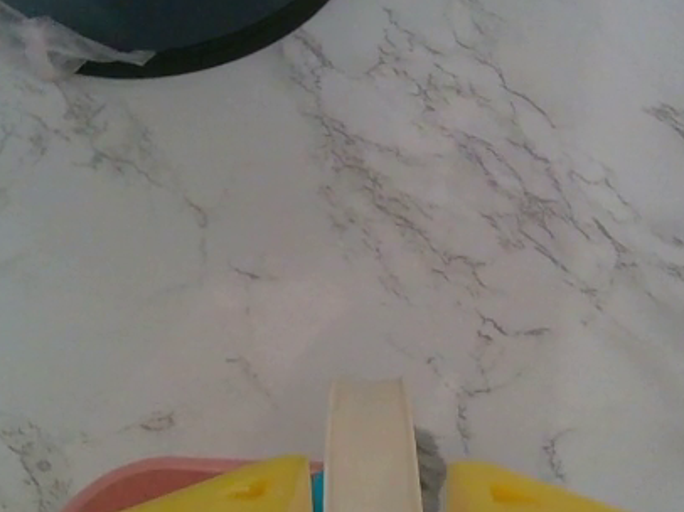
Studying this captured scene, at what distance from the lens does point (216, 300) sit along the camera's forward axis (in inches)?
11.37

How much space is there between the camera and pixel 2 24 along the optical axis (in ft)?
1.153

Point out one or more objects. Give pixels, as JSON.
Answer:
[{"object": "cream brush handle", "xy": [376, 482]}]

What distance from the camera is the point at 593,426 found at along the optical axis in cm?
24.9

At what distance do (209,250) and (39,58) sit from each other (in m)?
0.147

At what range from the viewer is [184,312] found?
0.941ft

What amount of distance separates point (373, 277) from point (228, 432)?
8.7cm

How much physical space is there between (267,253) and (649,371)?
16.7 cm

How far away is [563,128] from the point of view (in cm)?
32.1

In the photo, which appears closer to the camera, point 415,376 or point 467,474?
point 467,474

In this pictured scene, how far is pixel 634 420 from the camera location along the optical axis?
24.9 centimetres

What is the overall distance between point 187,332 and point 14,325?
76mm

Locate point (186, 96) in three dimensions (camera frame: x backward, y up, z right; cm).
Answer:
(-35.0, 8.4, -8.2)

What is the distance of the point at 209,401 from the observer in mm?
266

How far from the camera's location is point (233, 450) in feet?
0.840

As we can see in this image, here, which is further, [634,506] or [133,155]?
[133,155]

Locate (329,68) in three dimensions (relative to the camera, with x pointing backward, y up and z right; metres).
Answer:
(-0.353, 0.101, -0.007)

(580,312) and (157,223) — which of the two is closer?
(580,312)
